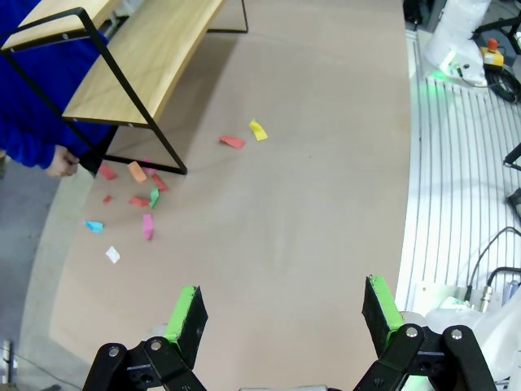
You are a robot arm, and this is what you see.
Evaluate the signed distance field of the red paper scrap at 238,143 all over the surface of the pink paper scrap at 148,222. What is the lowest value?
18.7 cm
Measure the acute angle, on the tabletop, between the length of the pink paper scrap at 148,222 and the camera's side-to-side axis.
86 deg
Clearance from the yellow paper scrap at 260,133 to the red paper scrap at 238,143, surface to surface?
2.1 cm
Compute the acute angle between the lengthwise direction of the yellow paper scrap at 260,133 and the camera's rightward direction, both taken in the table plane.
67 deg
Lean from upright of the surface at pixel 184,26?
89 deg
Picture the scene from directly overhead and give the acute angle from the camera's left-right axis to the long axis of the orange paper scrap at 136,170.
52 deg
